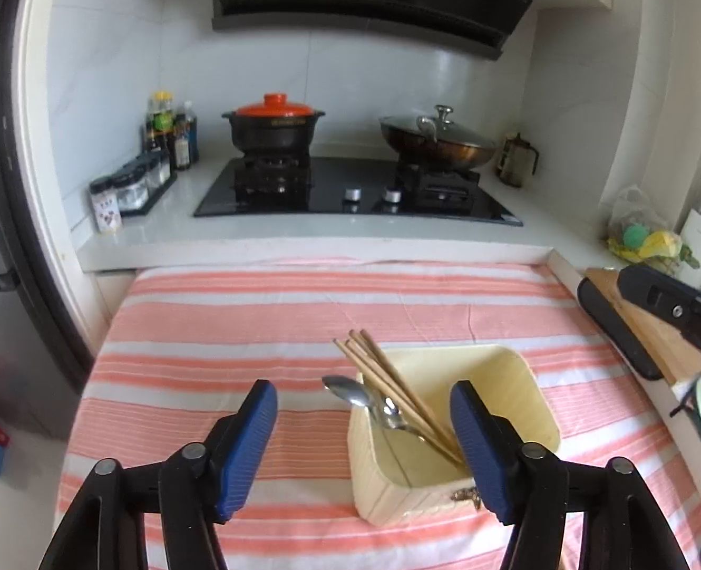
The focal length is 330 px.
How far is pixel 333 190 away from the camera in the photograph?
74.4cm

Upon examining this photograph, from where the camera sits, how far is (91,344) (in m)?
0.538

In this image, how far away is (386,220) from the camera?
640 mm

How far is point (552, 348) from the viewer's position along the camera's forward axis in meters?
0.457

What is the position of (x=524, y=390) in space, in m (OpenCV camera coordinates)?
(0.162, 0.097, 0.260)

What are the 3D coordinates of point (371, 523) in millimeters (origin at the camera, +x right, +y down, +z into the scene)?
(18, 226, 249)

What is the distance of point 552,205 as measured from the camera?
0.890 m

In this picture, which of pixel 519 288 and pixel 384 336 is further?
pixel 519 288

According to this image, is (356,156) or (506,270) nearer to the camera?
(506,270)

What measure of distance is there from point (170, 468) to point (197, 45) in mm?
1123

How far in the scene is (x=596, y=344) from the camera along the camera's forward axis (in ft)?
1.555

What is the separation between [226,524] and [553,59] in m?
1.381

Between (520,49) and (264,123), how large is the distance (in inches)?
38.25

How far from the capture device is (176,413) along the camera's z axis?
0.319 m

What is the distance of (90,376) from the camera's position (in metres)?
0.334

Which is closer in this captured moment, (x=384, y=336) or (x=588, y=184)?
(x=384, y=336)

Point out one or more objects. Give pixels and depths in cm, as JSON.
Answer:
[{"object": "cream box", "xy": [525, 378], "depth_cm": 26.3}, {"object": "wok", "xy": [438, 143], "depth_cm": 66.2}, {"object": "orange-lidded pot", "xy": [272, 125], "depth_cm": 64.3}]

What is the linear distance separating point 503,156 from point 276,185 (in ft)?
2.741
